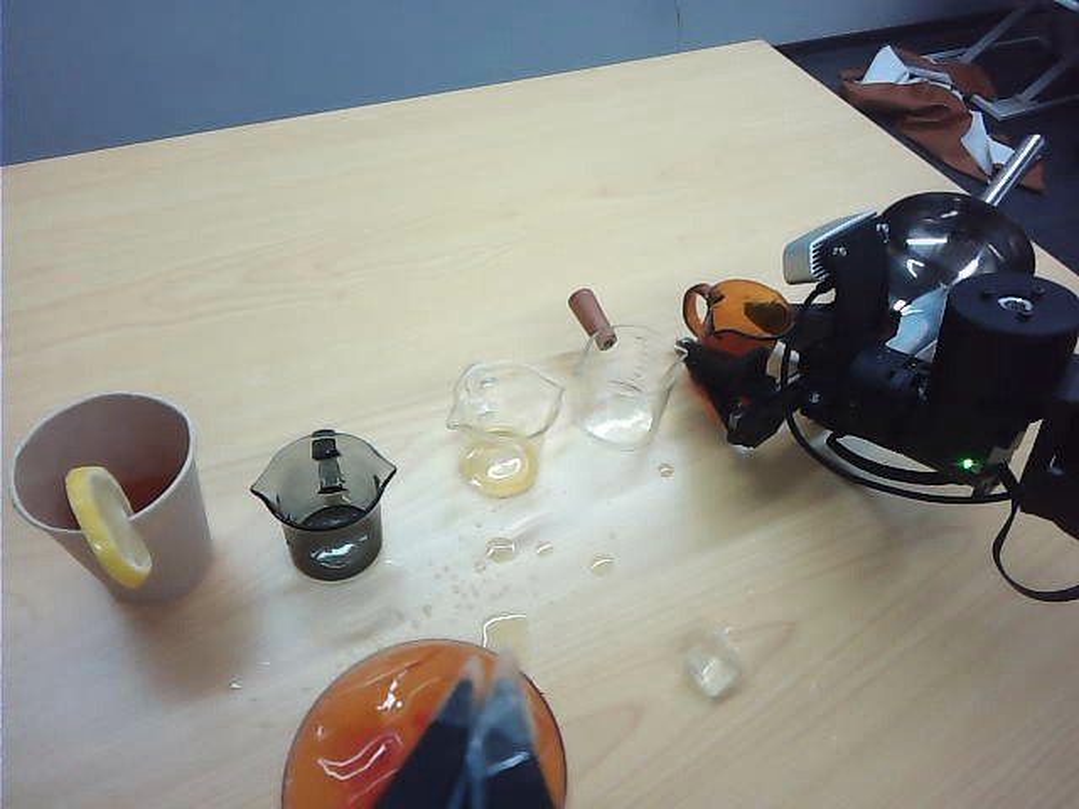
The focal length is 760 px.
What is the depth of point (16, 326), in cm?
49.7
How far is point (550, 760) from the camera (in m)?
0.181
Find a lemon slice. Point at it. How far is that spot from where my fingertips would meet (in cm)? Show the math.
Where the fingertips would meet: pixel (479, 713), depth ≈ 9.5 cm
Lemon slice: pixel (95, 496), depth ≈ 29.7 cm
Ahead = object depth - fingertip depth = 29.7 - 9.5 = 20.2 cm
Right of the fingertips ≈ -16.8 cm
Down from the fingertips ≈ -0.3 cm
Distance = √(ahead² + right² + down²) = √(20.2² + (-16.8)² + (-0.3)²) = 26.3 cm
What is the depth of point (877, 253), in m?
0.428
